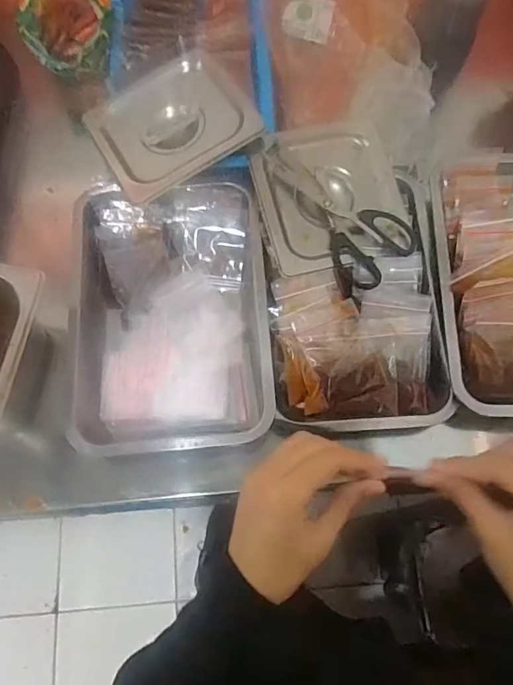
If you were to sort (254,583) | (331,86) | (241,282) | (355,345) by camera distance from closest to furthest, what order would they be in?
(254,583) → (355,345) → (241,282) → (331,86)

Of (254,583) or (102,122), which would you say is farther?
(102,122)

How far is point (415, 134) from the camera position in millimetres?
562

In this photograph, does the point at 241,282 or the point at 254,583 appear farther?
the point at 241,282

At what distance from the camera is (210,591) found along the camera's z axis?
334 millimetres

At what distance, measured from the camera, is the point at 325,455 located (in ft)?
0.961

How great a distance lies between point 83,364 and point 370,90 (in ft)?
1.563

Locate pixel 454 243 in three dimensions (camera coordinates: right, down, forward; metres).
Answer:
(0.218, -0.109, 0.528)

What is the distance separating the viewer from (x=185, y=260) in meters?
0.564

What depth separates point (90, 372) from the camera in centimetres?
52.4

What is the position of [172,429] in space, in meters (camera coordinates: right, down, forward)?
(-0.088, 0.092, 0.505)

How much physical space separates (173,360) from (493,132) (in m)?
0.600

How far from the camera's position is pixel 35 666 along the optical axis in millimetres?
1162

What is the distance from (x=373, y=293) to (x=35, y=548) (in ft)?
3.764

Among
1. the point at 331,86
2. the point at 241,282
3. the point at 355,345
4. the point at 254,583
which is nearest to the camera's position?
the point at 254,583

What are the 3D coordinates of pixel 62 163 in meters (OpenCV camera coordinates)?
(-0.259, -0.239, 0.649)

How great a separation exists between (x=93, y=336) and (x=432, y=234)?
39.5 centimetres

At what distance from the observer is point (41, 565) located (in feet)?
4.018

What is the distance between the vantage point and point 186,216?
56.2 centimetres

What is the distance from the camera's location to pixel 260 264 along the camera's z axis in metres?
0.531

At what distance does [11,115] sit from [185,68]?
0.919 ft

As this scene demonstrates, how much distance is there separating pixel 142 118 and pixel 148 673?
0.552 metres

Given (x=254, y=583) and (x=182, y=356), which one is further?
(x=182, y=356)
